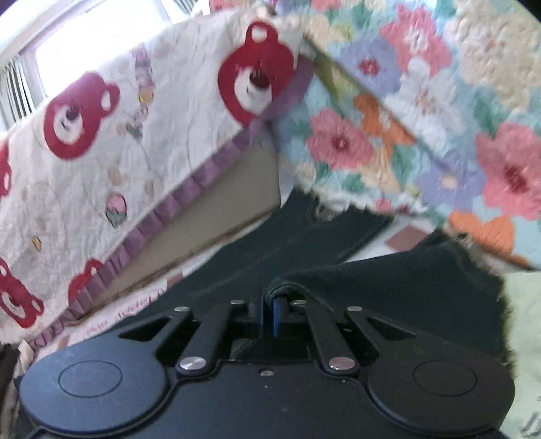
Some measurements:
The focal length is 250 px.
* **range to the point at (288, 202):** 58.9 centimeters
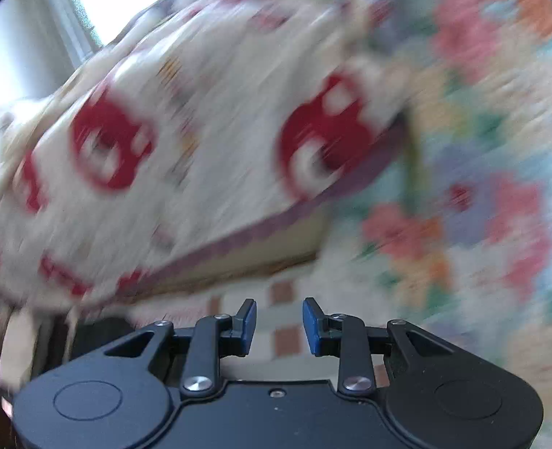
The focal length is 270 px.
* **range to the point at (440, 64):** 26.7 centimeters
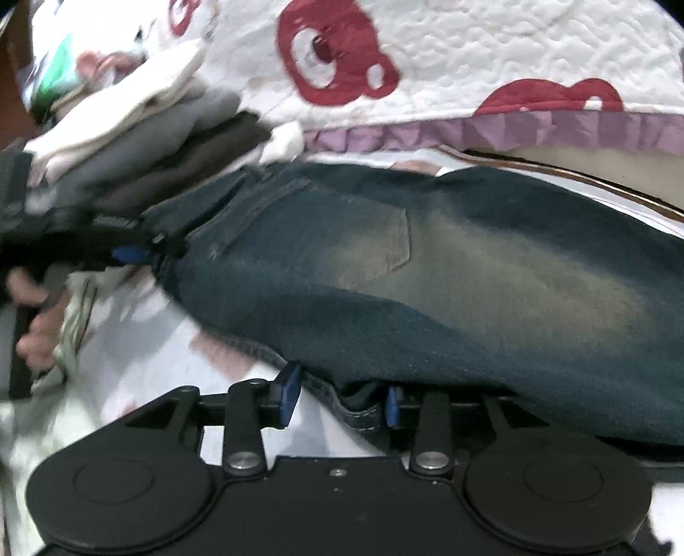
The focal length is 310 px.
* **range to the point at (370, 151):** 43.2 centimeters
